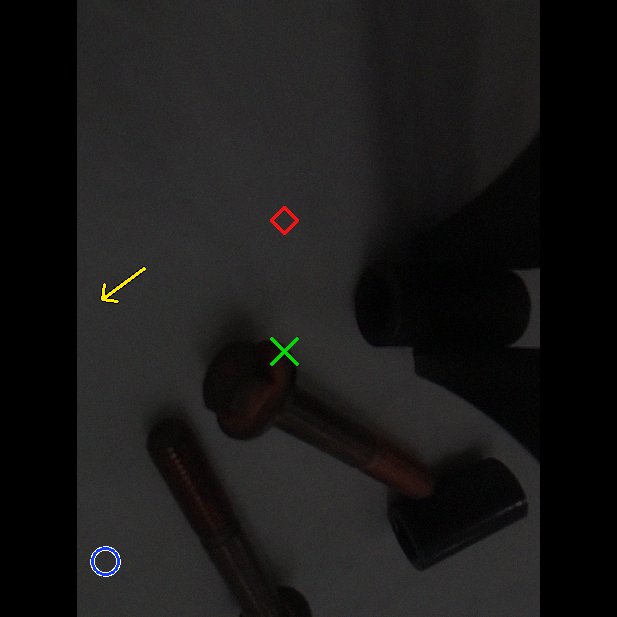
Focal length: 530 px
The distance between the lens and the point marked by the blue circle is 4.4 inches.
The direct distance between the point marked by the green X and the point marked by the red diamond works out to 1.0 inches.
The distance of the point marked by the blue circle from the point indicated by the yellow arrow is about 2.3 inches.
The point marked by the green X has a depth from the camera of 3.8 inches.
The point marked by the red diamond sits 3.9 inches from the camera.
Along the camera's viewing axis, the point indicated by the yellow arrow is 3.6 inches out.
